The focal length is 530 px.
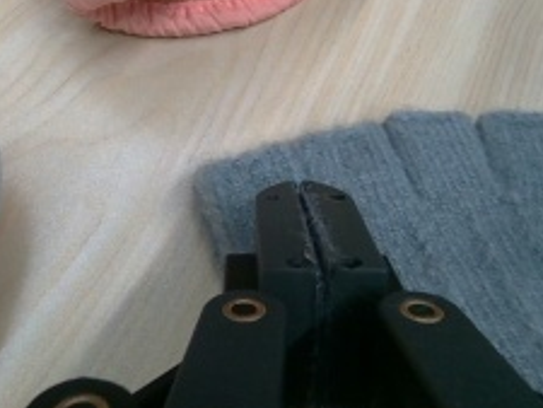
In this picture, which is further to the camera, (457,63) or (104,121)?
(457,63)

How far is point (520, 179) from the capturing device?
13.6 cm

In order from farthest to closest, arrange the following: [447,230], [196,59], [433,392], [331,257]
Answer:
[196,59] > [447,230] > [331,257] > [433,392]

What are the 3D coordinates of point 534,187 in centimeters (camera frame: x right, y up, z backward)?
(6.7, 0.4, -13.5)

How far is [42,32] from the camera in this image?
0.14 meters

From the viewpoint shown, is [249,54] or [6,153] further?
[249,54]

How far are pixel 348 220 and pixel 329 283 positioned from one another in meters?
0.02

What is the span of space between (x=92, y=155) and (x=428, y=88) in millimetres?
100

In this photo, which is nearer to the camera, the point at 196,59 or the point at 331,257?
the point at 331,257

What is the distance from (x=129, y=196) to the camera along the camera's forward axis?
127 mm

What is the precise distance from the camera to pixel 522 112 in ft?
0.53

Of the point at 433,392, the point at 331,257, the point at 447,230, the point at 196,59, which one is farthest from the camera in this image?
the point at 196,59

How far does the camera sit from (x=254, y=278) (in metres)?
0.09

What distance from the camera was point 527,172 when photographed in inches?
5.44

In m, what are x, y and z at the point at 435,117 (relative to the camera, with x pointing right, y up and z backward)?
(0.045, 0.024, -0.146)

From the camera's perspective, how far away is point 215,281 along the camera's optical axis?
12.3 cm

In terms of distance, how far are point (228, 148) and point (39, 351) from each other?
0.07 m

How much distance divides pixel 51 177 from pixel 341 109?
0.08 meters

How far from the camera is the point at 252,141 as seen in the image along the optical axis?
0.460 ft

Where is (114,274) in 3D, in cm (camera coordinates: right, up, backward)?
(-3.6, -1.6, -11.9)

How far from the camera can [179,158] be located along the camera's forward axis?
0.439 feet

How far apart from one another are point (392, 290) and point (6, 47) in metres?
0.12

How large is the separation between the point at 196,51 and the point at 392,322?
10.5cm
